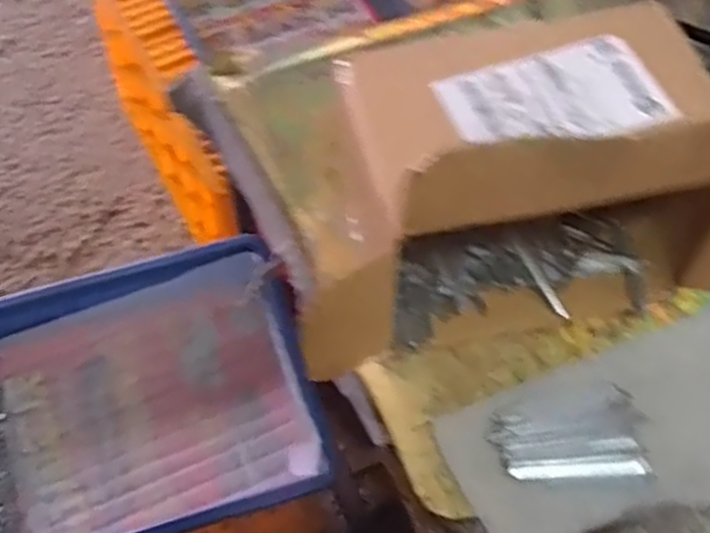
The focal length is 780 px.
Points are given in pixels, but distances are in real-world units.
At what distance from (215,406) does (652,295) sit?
0.438 m

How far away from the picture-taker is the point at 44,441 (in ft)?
2.467

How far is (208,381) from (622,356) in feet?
1.402

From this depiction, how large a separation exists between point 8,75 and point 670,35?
3.909 feet

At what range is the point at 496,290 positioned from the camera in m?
0.573

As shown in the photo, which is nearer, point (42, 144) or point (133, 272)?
point (133, 272)

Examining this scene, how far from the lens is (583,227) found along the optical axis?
1.959ft

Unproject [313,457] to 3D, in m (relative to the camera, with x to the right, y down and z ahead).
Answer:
(-0.041, 0.183, 0.734)

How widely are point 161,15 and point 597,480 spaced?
2.841ft

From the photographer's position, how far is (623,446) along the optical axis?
52.1cm

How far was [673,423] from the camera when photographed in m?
0.528

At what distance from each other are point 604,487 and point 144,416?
0.471 m

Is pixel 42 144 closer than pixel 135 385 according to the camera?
No

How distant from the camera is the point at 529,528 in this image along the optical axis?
0.484 metres

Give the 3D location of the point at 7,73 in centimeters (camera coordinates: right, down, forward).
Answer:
(-62.1, -34.0, 137.3)

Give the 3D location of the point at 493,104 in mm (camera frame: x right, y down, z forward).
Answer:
(84, -98, 489)

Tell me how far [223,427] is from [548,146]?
50.5 cm

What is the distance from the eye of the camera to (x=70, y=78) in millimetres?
1391

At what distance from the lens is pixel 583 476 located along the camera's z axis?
1.663 feet

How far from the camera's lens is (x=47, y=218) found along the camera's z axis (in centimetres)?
121.4
